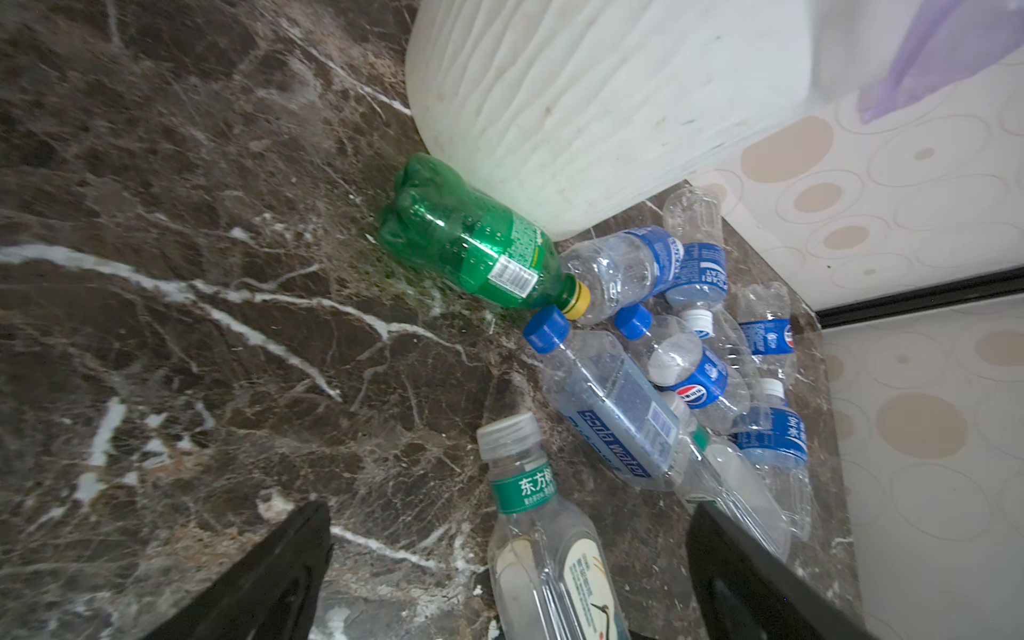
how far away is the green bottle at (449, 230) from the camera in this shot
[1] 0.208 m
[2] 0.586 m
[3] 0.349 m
[1] 0.208 m
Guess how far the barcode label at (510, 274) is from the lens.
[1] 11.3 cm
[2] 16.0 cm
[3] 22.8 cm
[3] 22.8 cm
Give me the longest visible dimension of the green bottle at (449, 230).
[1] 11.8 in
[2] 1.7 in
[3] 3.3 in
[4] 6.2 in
[4] 6.2 in
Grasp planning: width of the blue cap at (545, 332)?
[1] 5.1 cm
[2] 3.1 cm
[2] 3.1 cm
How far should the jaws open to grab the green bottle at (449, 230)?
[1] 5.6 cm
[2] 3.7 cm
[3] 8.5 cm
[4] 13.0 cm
[1] 5.6 cm
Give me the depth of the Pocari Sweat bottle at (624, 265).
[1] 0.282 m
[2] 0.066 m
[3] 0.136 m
[1] 0.282 m
